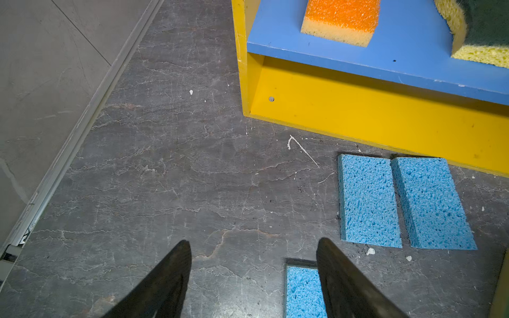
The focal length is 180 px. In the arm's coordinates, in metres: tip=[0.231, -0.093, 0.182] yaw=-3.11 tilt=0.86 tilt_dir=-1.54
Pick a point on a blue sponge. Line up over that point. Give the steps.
Blue sponge: pixel (433, 213)
Where the gripper would land: (251, 239)
Error right in the picture ≈ 0.257 m
Error up in the picture ≈ 0.030 m
Picture right, in the arm's axes = (cos(yaw), sin(yaw)) = (cos(-3.11), sin(-3.11)) = (-1.000, -0.032)
Picture up, in the arm's axes = (-sin(yaw), cos(yaw)) = (0.032, -1.000)
Move = error right * picture right + error up * picture up = 0.257 * (-1.000, -0.032) + 0.030 * (0.032, -1.000) = (-0.256, -0.038) m
Goal = tip + move = (0.231, -0.093) + (-0.256, -0.038) = (-0.025, -0.131) m
Distance to move = sqrt((-0.256)^2 + (-0.038)^2) = 0.259 m
Lined up to begin with (within 0.02 m)? 0.259 >= 0.02, so no
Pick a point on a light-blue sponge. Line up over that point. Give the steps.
Light-blue sponge: pixel (305, 296)
Where the gripper would land: (251, 239)
Error right in the picture ≈ 0.066 m
Error up in the picture ≈ -0.060 m
Picture right, in the arm's axes = (cos(yaw), sin(yaw)) = (cos(-3.11), sin(-3.11)) = (-1.000, -0.032)
Picture up, in the arm's axes = (-sin(yaw), cos(yaw)) = (0.032, -1.000)
Move = error right * picture right + error up * picture up = 0.066 * (-1.000, -0.032) + (-0.060) * (0.032, -1.000) = (-0.068, 0.058) m
Goal = tip + move = (0.231, -0.093) + (-0.068, 0.058) = (0.163, -0.035) m
Distance to move = sqrt((-0.068)^2 + 0.058^2) = 0.089 m
Lined up to begin with (within 0.02 m)? 0.089 >= 0.02, so no
